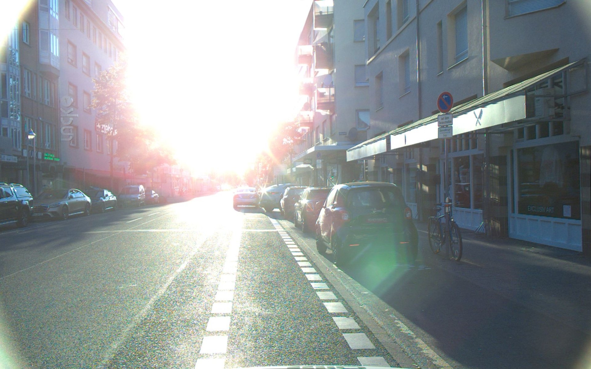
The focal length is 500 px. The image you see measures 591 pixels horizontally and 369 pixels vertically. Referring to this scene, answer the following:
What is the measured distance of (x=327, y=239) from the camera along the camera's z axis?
10795mm

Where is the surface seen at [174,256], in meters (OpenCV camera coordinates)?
(-2.74, 1.56, 10.85)

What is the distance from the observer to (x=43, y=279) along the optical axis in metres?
8.17

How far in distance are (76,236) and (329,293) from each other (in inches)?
451

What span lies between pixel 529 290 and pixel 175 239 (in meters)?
9.92

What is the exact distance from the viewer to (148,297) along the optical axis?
6994 mm

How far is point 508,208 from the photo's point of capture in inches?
502

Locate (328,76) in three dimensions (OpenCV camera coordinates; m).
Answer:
(2.06, -7.31, 36.17)

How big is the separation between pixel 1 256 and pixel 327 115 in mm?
30612

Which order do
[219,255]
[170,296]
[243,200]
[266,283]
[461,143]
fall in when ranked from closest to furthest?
1. [170,296]
2. [266,283]
3. [219,255]
4. [461,143]
5. [243,200]

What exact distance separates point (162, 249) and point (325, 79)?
2635 centimetres

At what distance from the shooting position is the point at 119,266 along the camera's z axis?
948cm

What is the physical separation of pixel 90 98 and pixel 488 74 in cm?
3825

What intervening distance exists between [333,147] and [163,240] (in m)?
21.4

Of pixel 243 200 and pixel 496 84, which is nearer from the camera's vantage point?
pixel 496 84

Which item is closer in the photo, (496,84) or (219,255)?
(219,255)

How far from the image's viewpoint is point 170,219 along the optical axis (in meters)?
22.0

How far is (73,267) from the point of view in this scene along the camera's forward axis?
945 cm

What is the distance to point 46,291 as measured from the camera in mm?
7364

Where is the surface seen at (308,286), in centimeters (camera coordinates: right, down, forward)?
(13, 159, 790)

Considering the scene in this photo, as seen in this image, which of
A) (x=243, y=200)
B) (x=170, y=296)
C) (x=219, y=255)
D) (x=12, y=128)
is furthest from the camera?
(x=243, y=200)

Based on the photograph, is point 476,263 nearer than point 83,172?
Yes

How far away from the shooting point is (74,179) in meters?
38.5
